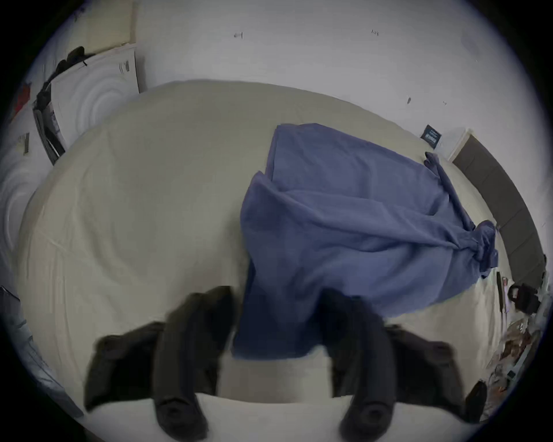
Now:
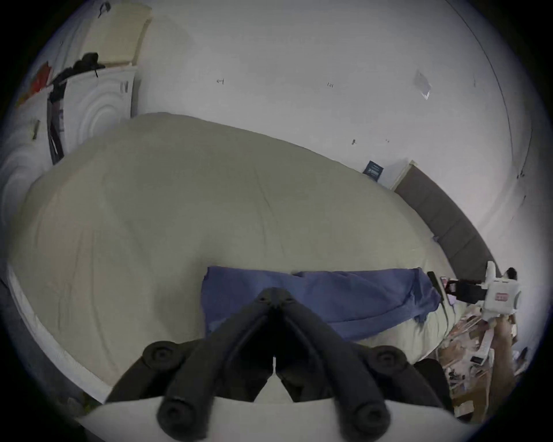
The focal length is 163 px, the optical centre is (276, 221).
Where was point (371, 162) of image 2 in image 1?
[428, 127]
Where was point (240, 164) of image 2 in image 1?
[282, 118]
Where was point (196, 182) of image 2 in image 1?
[212, 148]
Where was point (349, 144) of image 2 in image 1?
[404, 104]
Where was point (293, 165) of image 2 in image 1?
[353, 122]
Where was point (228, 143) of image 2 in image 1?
[261, 97]
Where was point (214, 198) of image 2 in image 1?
[246, 173]
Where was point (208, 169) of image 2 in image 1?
[234, 127]
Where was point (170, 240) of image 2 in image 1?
[159, 279]
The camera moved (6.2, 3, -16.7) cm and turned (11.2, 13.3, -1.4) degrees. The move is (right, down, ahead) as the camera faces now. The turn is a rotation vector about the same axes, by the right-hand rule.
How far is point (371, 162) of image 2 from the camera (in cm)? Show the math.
In image 1: (428, 127)
Lens distortion: too large to triangulate
Depth by eye ≈ 110.0 cm
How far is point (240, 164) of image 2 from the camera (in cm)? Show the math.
In image 1: (282, 118)
Lens distortion: too large to triangulate
Depth by eye ≈ 49.4 cm
